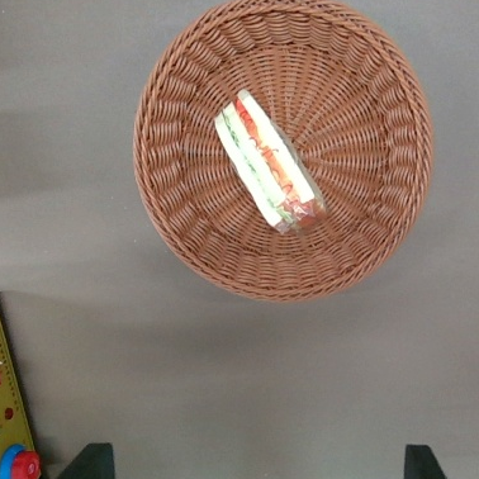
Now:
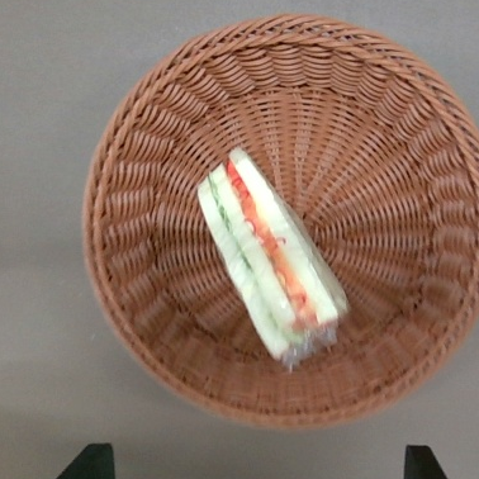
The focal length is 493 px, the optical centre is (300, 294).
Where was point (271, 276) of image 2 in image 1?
[269, 174]
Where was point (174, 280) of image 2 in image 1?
[197, 193]
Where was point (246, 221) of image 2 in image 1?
[250, 139]
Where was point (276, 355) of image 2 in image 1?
[273, 225]
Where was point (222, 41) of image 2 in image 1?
[231, 10]
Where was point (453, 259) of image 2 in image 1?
[402, 171]
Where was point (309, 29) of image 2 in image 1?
[292, 1]
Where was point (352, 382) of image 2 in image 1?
[330, 266]
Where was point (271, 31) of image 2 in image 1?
[266, 2]
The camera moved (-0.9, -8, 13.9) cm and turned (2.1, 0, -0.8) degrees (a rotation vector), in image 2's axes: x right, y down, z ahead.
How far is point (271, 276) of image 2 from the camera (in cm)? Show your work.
Same point in image 1: (269, 174)
Lens distortion: small
Without the rotation = (269, 174) rotated by (-2.1, 0, 0.8) degrees = (271, 193)
Shift in y = 193 - 276 = -83 px
Pixels from centre = 193 - 294 = -101 px
Depth = (focal length × move down - pixels from centre × move ahead) / shift = (493 × (-8) - (-101) × 13.9) / (-83) = (-3944 - (-1403.9)) / (-83) = -2540.1 / (-83) = 30.6 cm
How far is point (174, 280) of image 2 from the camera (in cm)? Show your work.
Same point in image 1: (197, 193)
Lens distortion: small
Without the rotation = (197, 193) rotated by (-2.1, 0, 0.8) degrees = (199, 210)
Shift in y = 210 - 280 = -70 px
Pixels from centre = 210 - 294 = -84 px
Depth = (focal length × move down - pixels from centre × move ahead) / shift = (493 × (-8) - (-84) × 13.9) / (-70) = (-3944 - (-1167.6)) / (-70) = -2776.4 / (-70) = 39.7 cm
